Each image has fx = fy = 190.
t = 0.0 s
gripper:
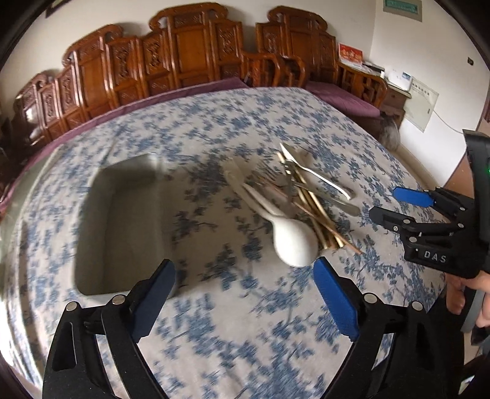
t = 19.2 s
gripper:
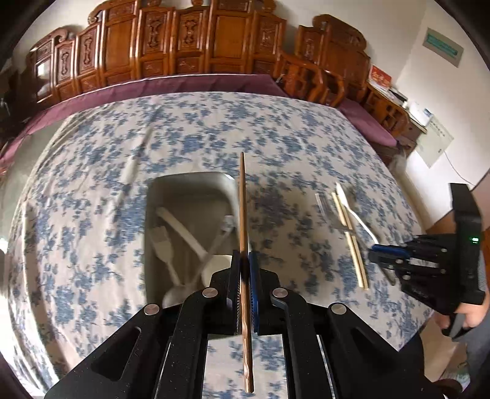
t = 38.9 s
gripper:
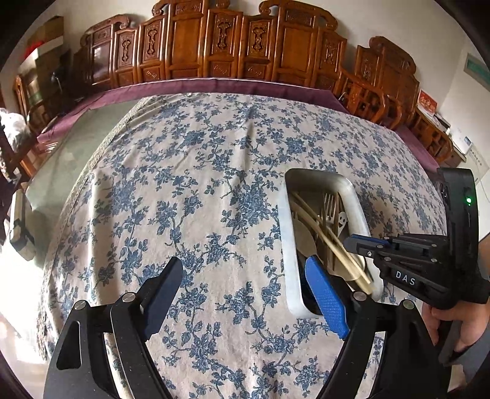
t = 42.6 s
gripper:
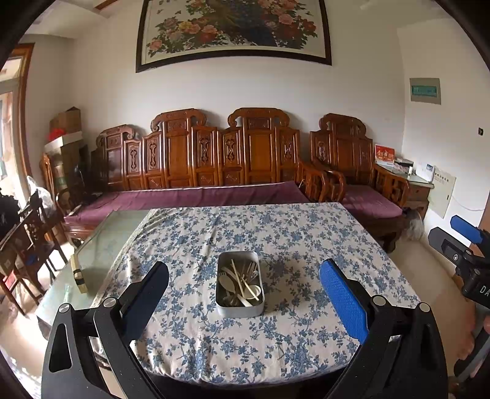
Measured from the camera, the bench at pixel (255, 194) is 138.2 cm away.
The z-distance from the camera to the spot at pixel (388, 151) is 148.6 cm.
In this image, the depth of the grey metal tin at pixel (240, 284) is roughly 50.0 cm.
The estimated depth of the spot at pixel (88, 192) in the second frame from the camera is 26.3 cm.
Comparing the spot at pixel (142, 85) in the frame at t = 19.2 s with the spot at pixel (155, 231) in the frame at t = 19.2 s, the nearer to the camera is the spot at pixel (155, 231) in the frame at t = 19.2 s.
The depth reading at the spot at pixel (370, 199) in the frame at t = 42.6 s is 123.7 cm.
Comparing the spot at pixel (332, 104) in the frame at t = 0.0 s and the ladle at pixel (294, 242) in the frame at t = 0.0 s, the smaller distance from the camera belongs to the ladle at pixel (294, 242) in the frame at t = 0.0 s.
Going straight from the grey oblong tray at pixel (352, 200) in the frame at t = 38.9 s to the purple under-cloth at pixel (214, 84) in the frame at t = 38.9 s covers 97.3 cm.
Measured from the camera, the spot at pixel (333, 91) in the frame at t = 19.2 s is 76.1 cm away.
